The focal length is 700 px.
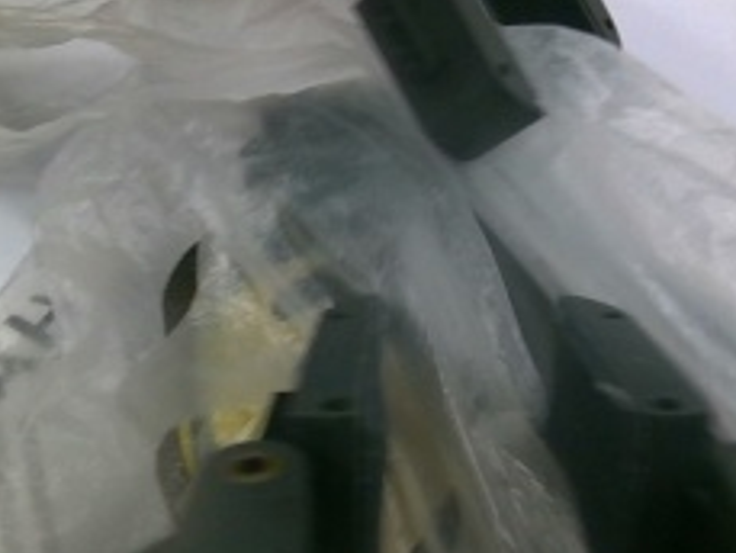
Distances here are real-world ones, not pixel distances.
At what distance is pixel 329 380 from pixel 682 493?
40mm

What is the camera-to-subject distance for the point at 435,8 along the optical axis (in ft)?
0.371

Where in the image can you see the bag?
(692, 249)

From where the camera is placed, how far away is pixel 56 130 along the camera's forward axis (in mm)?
242

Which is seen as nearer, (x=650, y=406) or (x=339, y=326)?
(x=650, y=406)

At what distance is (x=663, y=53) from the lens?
0.939ft

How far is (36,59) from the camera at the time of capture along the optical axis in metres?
0.258

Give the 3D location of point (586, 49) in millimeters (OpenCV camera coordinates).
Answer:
(53, -55, 169)

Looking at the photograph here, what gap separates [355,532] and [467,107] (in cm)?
7.7

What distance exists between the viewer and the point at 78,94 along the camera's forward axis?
24.9 centimetres

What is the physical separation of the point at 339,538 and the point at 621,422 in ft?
0.106

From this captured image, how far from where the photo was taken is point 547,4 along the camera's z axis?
0.165 metres

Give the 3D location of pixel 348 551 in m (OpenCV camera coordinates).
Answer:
(-0.002, 0.029, 0.072)

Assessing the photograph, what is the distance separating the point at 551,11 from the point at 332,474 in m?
0.134

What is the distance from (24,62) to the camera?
0.256 m

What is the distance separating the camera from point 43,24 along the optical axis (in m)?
0.251
